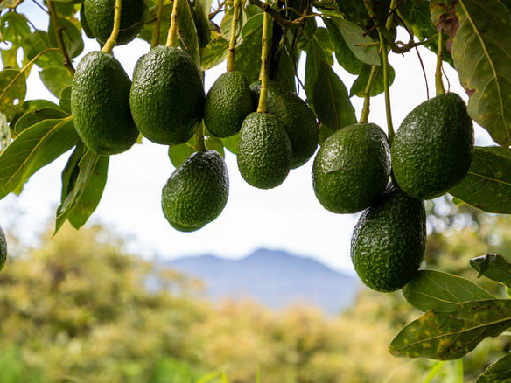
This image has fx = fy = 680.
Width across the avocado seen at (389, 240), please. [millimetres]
roughly 63 mm
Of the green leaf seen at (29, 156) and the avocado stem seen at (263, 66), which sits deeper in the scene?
the green leaf
